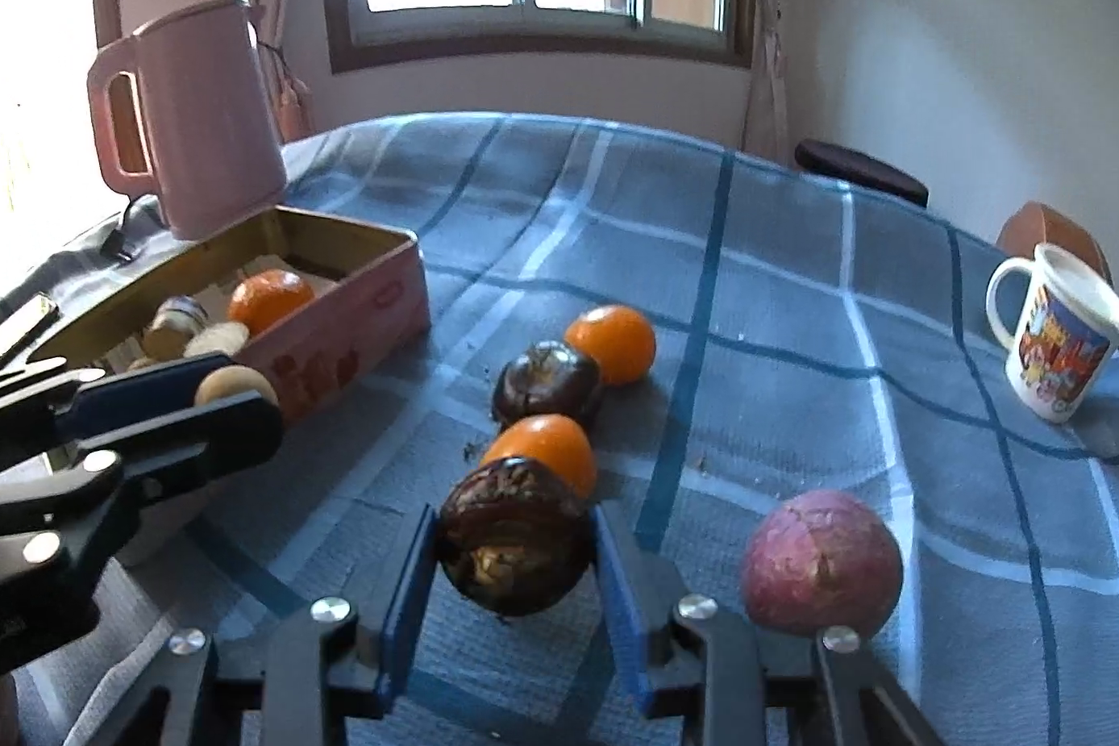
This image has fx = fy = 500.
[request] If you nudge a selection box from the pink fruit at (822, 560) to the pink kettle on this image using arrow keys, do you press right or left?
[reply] left
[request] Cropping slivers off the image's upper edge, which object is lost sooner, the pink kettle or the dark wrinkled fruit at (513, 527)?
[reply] the pink kettle
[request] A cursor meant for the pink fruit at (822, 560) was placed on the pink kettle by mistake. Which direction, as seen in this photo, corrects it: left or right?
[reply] right
